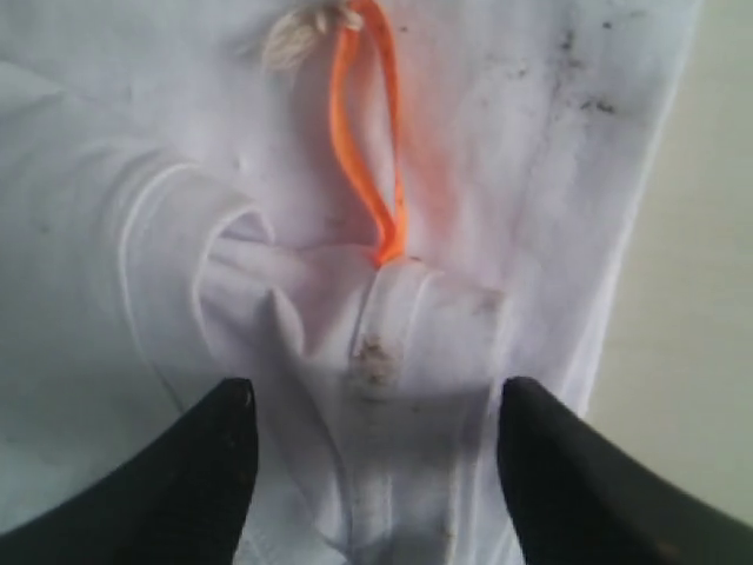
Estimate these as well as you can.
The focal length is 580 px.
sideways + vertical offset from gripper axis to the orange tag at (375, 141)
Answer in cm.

0.1 to the left, 5.4 up

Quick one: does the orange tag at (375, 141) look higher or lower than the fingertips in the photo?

higher

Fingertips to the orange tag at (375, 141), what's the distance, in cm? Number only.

5.9

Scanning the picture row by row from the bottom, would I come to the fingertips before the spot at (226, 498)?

no

